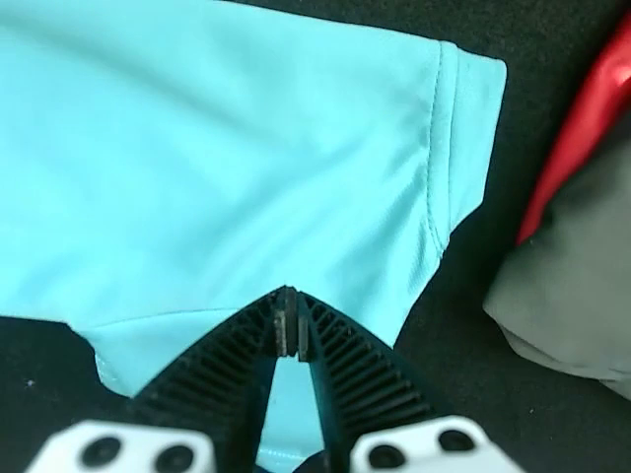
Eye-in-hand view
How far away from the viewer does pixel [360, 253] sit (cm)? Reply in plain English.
The camera is 20.5 centimetres from pixel [360, 253].

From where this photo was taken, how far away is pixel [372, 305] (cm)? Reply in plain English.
Roughly 20.9 centimetres.

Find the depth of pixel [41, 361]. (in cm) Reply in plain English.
The camera is 23.1 centimetres from pixel [41, 361].

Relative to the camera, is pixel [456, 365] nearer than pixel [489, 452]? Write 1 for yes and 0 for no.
0

